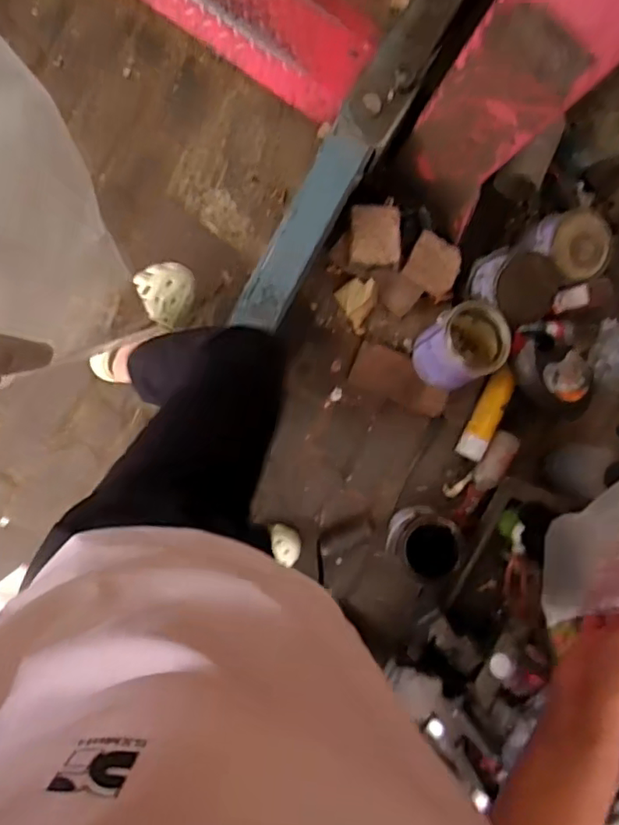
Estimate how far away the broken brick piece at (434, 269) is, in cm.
129.7
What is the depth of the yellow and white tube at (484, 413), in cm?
138.0
